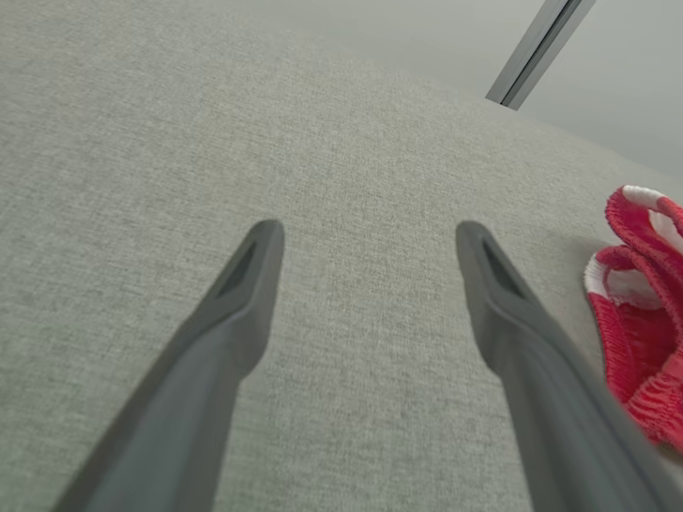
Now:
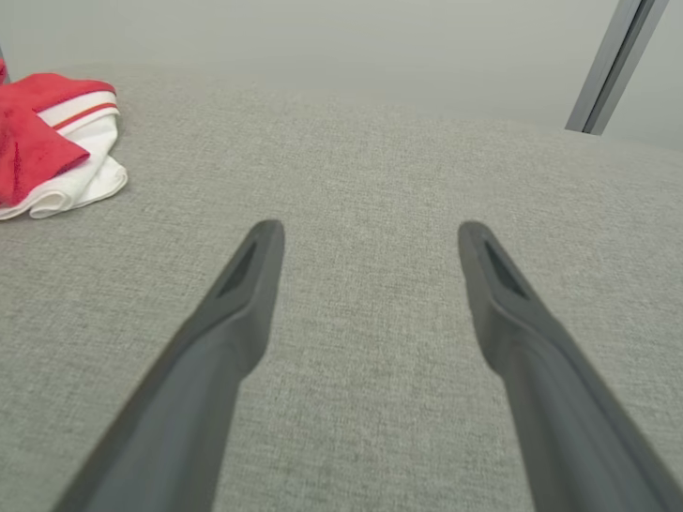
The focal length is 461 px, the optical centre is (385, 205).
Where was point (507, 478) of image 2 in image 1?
[373, 462]
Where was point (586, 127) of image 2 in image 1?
[506, 98]
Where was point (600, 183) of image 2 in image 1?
[513, 156]
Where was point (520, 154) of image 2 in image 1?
[439, 113]
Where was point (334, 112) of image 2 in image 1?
[242, 29]
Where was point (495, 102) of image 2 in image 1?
[421, 60]
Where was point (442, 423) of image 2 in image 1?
[309, 396]
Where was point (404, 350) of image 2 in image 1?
[278, 309]
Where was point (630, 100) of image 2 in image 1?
[549, 84]
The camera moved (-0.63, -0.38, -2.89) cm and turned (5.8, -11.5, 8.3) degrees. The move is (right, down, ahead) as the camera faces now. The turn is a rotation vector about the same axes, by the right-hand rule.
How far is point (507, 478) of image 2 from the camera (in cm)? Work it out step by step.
Same point in image 1: (373, 462)
Lens distortion: small
Without the rotation = (373, 462) rotated by (-5.8, 11.5, -8.3) degrees = (513, 526)
Parallax in y = 526 - 478 = 48 px
Pixels from centre = 526 - 205 = 321 px
Depth = (focal length * move down - pixels from centre * move ahead) / parallax = (461 * (-0.38) - 321 * (-2.89)) / 48 = (-175.18 - (-927.69)) / 48 = 752.51 / 48 = 15.7 cm
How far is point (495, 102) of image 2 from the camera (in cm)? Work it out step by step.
Same point in image 1: (421, 60)
Lens distortion: small
Without the rotation = (421, 60) rotated by (-5.8, 11.5, -8.3) degrees = (496, 96)
Parallax in y = 96 - 102 = -6 px, too small to triangulate
Depth: about 71.8 cm
